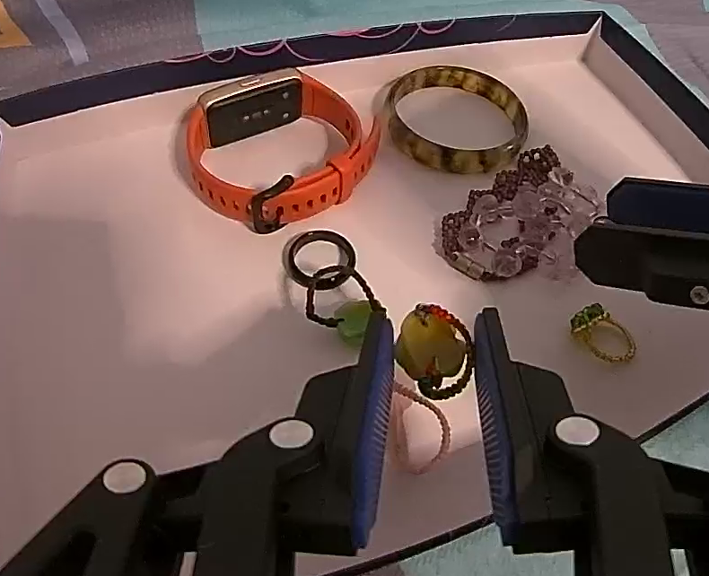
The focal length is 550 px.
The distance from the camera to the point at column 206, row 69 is 8.0 inches.
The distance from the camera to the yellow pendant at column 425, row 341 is 4.9 inches.
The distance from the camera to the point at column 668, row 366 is 6.5 inches.
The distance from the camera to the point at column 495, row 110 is 9.1 inches.
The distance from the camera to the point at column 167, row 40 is 10.7 inches.
